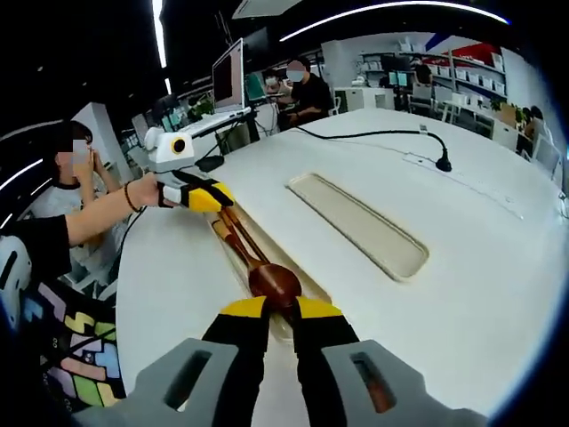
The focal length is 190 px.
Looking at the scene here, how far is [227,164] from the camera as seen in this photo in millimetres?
486

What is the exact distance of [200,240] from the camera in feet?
0.831

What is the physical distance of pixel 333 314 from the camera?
81 millimetres

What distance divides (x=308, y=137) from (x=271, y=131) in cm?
150.3

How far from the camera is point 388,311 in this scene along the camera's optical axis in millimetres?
125

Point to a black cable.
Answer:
(374, 132)

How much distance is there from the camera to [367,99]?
2.464m

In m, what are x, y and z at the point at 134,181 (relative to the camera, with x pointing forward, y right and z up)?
(0.277, -0.287, 0.060)

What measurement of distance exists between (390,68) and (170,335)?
4027 millimetres

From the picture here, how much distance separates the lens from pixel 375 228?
0.203m

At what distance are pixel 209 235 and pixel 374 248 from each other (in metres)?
0.220

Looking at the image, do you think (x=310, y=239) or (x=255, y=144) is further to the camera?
(x=255, y=144)

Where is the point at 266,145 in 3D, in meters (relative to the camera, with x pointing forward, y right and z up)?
(0.540, -0.050, 0.204)

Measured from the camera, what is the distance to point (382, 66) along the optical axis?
2.283 meters

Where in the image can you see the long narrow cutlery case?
(301, 277)

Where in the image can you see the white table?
(462, 169)

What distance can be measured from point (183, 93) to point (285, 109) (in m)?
3.911

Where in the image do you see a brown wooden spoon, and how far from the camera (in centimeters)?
(273, 280), 15.0 centimeters

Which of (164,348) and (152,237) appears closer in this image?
(164,348)

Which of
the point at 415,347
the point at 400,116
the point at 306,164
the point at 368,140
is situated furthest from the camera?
the point at 400,116

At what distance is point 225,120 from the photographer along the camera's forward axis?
0.479m
